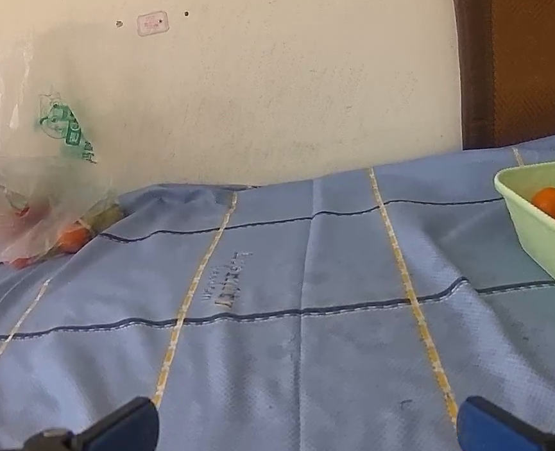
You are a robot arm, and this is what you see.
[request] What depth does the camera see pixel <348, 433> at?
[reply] 21.3cm
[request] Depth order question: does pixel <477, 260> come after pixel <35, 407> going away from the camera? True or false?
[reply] true
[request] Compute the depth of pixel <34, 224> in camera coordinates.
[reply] 46.8cm
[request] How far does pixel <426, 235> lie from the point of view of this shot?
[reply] 36.2cm
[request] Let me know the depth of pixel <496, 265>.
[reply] 32.5cm
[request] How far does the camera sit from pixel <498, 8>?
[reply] 43.8cm
